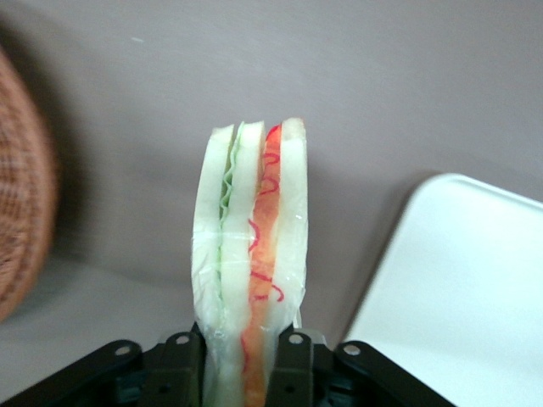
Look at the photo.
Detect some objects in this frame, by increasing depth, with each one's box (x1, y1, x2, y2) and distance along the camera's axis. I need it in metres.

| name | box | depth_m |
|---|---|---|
| brown wicker basket | [0, 50, 57, 321] | 0.217 |
| white tray | [346, 174, 543, 407] | 0.296 |

